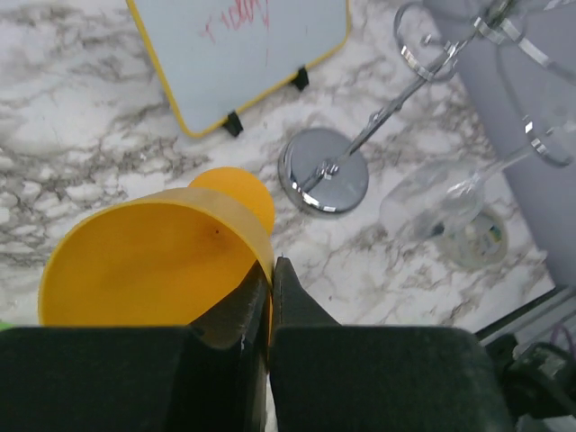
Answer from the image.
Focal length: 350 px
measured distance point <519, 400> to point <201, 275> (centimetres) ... 46.5
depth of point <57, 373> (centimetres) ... 3.1
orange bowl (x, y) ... <148, 261>
